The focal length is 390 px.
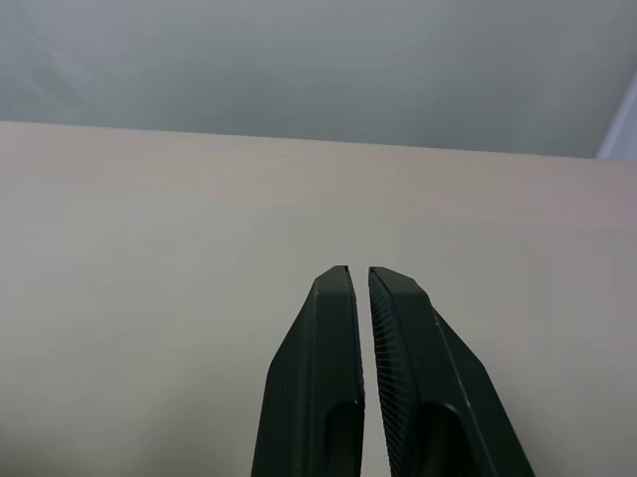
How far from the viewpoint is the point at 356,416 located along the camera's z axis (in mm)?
58

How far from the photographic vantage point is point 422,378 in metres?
0.062

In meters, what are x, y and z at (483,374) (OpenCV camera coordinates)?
(0.028, 0.022, 0.064)

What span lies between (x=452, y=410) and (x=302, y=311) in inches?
1.22

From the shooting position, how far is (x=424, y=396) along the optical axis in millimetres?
59

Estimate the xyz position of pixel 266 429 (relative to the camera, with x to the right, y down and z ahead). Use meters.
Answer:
(-0.007, 0.028, 0.058)

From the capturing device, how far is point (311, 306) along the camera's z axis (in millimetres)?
75

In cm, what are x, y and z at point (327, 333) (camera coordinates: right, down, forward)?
(0.3, 1.6, 6.8)

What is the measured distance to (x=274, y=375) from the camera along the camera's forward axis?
0.213ft

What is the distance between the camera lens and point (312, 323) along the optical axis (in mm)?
70

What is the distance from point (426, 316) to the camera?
0.072 metres

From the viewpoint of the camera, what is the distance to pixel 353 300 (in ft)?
0.250

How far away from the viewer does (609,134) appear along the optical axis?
70.8 centimetres
